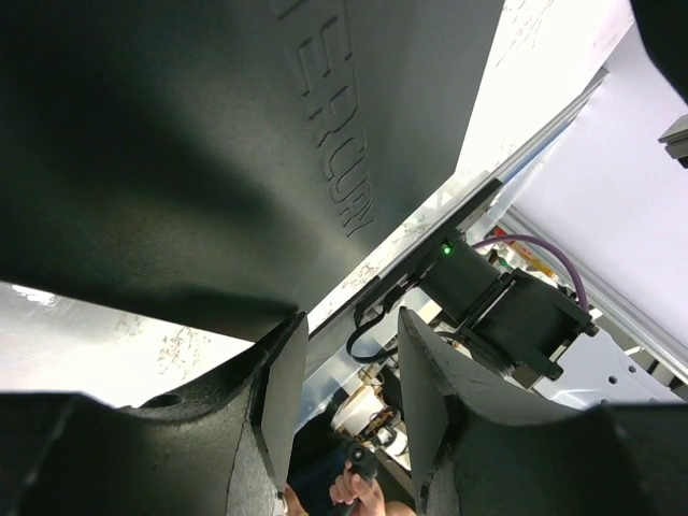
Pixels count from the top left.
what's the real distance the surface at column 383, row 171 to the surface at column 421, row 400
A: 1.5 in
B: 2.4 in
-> B
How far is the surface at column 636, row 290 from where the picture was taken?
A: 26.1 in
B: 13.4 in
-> A
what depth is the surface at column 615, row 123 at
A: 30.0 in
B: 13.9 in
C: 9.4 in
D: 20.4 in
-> D
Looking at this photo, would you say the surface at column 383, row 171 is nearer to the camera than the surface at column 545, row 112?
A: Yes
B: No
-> A
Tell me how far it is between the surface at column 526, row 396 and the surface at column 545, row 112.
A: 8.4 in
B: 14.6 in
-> B
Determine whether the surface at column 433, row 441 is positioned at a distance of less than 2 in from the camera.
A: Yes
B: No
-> B
